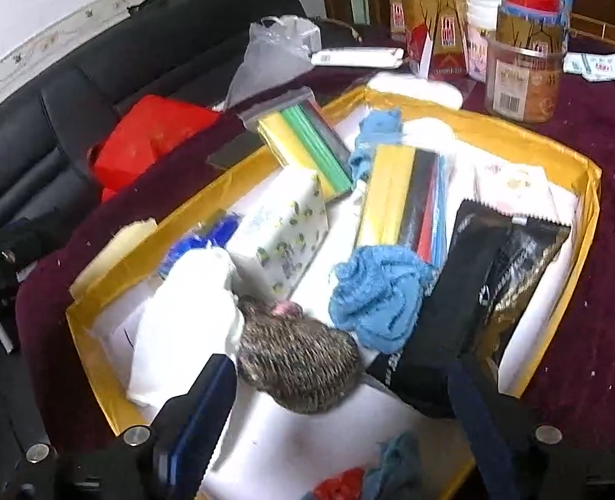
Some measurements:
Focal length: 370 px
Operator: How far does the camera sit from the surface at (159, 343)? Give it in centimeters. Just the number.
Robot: 17.7
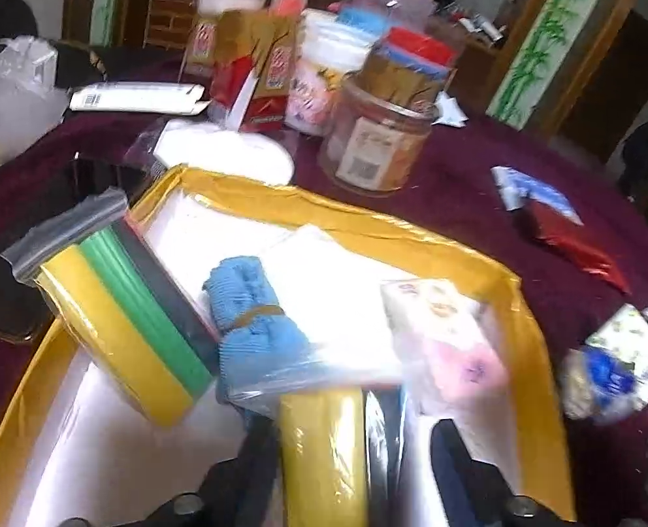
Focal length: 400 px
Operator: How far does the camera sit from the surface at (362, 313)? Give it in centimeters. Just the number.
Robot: 21.0
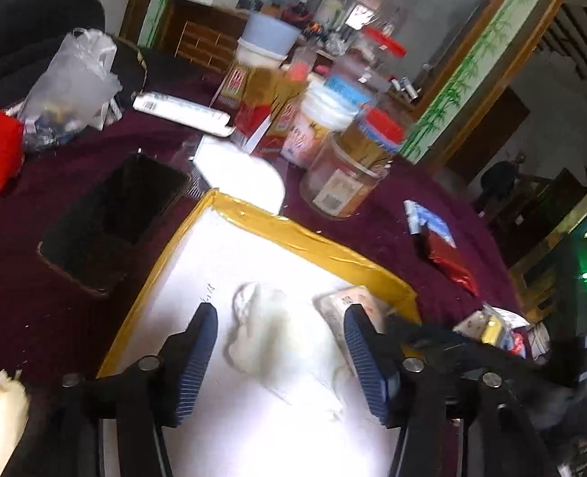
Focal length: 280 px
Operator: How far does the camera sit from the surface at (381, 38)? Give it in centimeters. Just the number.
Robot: 33.8
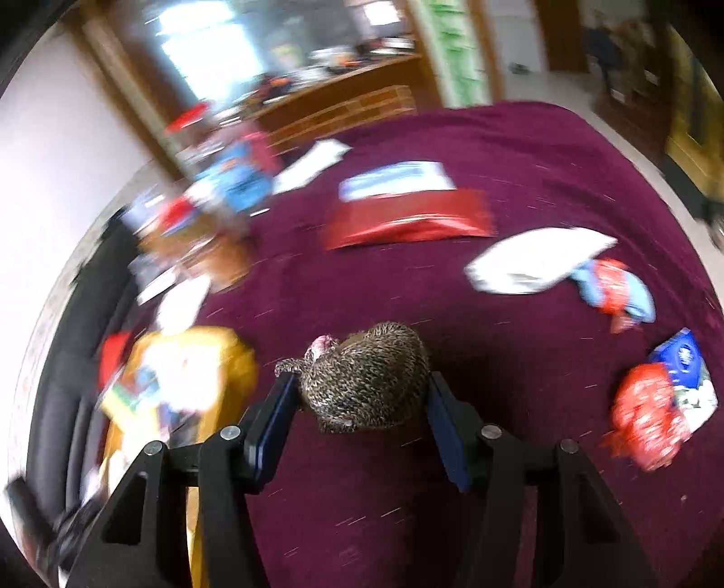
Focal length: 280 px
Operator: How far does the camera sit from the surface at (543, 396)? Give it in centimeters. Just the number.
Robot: 15.8
